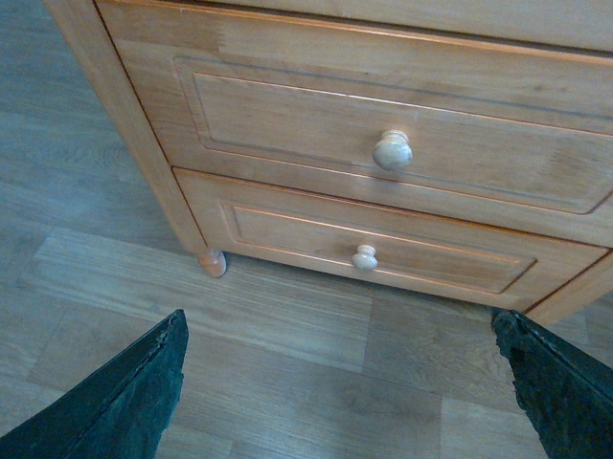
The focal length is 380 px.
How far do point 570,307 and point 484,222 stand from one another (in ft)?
0.573

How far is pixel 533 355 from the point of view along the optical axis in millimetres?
86

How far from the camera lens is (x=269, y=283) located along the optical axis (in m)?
0.554

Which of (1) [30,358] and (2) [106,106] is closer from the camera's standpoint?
(2) [106,106]

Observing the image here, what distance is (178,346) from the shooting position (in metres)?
0.092

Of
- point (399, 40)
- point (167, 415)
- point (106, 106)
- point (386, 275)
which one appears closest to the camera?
point (167, 415)

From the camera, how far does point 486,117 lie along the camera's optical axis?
0.220 metres

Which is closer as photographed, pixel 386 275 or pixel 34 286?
pixel 386 275

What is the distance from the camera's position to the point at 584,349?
493mm

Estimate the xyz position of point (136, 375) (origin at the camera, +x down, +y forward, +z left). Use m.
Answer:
(0.027, 0.073, 0.033)

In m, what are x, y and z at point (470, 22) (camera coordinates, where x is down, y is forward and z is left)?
(-0.102, 0.181, -0.078)

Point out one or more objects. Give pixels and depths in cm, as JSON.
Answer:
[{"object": "top drawer", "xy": [288, 115], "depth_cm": 25.3}]

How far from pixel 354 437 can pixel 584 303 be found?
0.288m

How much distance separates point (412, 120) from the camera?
234 millimetres

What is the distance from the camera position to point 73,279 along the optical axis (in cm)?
56.7

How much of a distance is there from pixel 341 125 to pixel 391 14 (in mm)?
76

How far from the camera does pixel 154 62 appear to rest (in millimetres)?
242

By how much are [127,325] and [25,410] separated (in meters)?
0.150
